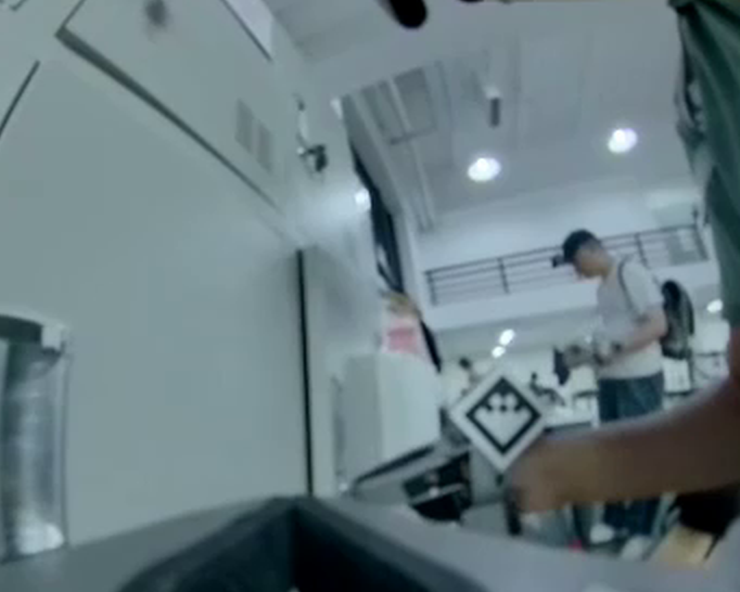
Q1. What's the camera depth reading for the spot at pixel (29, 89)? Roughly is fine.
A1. 10 cm.

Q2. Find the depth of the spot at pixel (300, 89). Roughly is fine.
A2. 51 cm.

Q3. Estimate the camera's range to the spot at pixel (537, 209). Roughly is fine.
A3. 626 cm.

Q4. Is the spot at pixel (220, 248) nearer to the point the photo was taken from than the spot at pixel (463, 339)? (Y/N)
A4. Y.

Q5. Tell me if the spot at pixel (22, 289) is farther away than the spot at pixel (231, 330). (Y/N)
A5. N.

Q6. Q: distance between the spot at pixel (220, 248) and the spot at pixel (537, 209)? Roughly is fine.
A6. 710 cm.

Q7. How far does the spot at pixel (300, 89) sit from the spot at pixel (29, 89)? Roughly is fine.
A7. 48 cm.

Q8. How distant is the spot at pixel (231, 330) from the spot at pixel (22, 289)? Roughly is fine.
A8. 14 cm.

